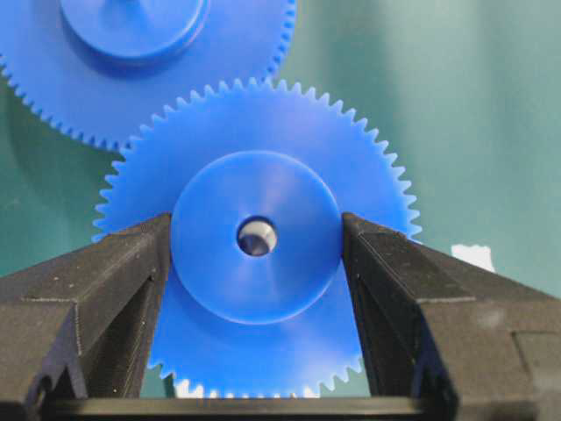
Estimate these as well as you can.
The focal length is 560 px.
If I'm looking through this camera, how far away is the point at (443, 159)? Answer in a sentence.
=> Seen from the camera, the point at (443, 159) lies at a depth of 227 millimetres.
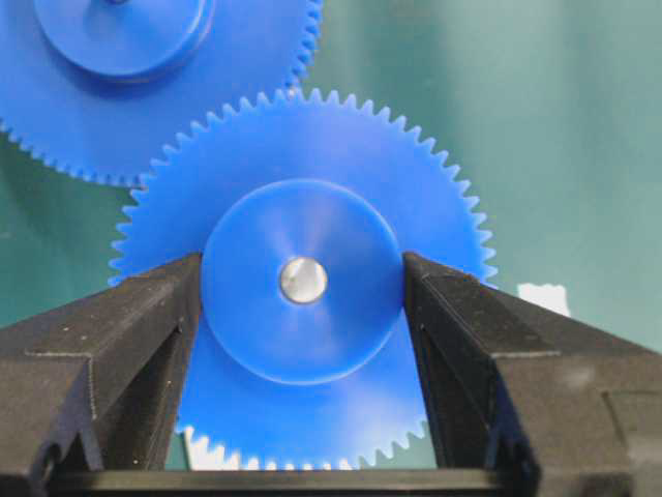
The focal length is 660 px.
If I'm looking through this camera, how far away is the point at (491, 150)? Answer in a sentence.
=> Seen from the camera, the point at (491, 150) lies at a depth of 223 millimetres.
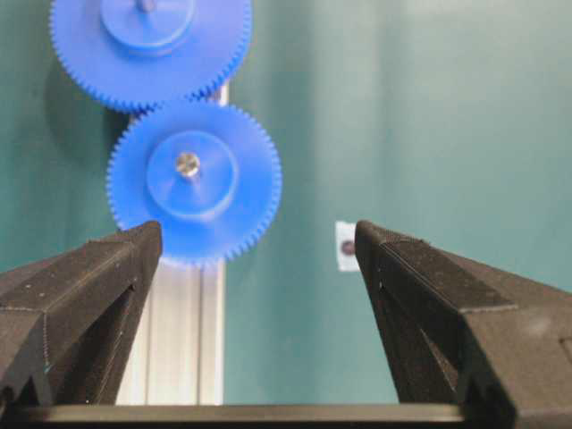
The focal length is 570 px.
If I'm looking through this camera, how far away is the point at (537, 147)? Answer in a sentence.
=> Seen from the camera, the point at (537, 147) lies at a depth of 372 millimetres.
